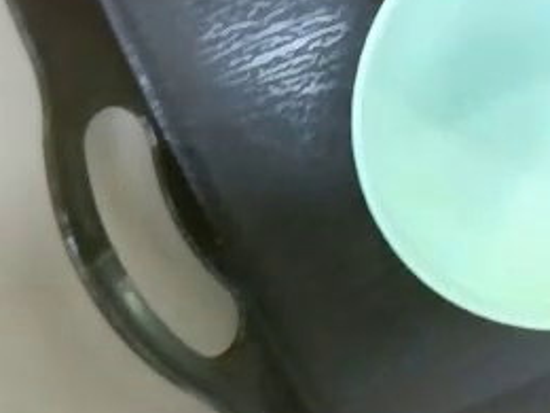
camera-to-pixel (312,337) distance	25.5 centimeters
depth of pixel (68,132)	22.9 centimeters
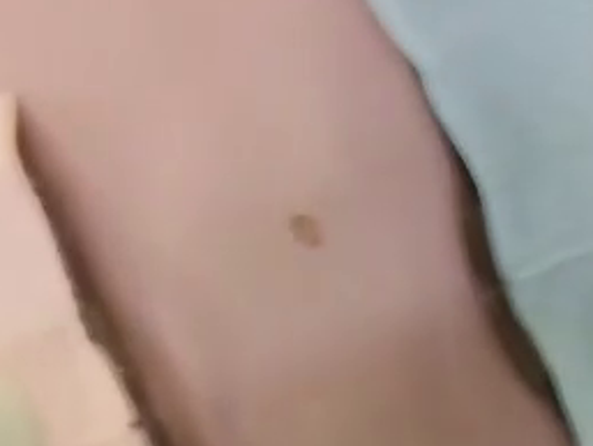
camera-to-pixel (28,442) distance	35.4 centimeters
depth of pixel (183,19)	35.6 centimeters
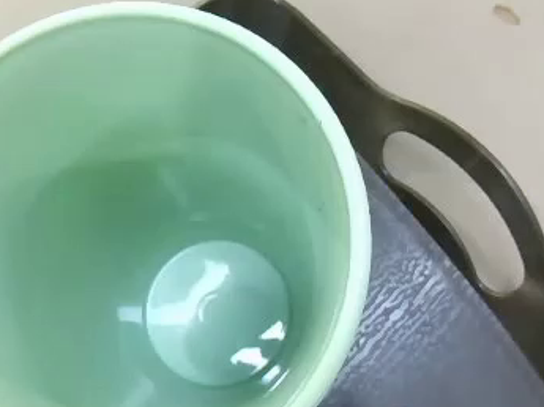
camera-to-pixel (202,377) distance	19.0 centimeters
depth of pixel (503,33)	29.3 centimeters
